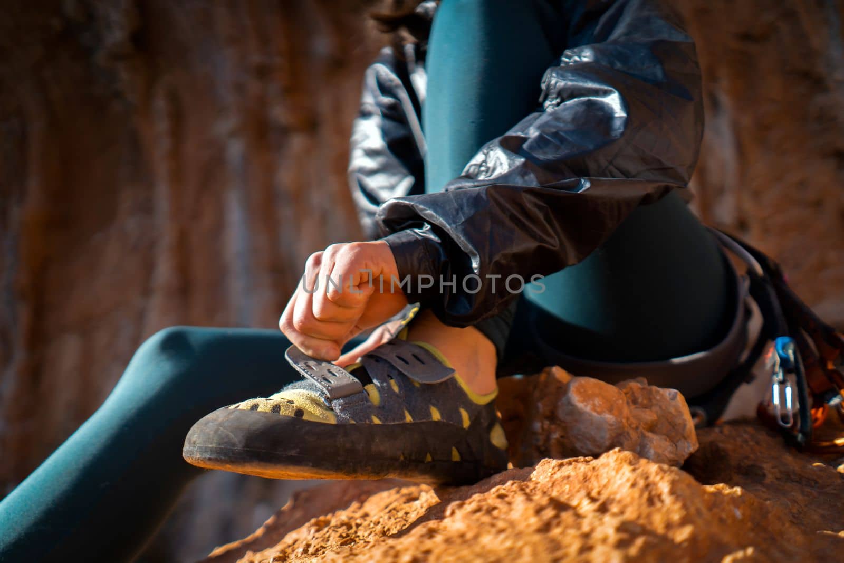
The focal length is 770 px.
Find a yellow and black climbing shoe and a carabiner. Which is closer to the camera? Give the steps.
Yellow and black climbing shoe: pixel (360, 423), depth ~ 54.8 cm
Carabiner: pixel (782, 381), depth ~ 68.4 cm
Comparison: 54.8 < 68.4
Closer to the camera: yellow and black climbing shoe
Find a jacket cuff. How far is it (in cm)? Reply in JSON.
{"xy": [417, 263], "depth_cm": 57.9}
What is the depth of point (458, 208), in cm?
57.5
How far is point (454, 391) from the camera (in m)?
0.606
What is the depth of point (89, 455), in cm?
63.3
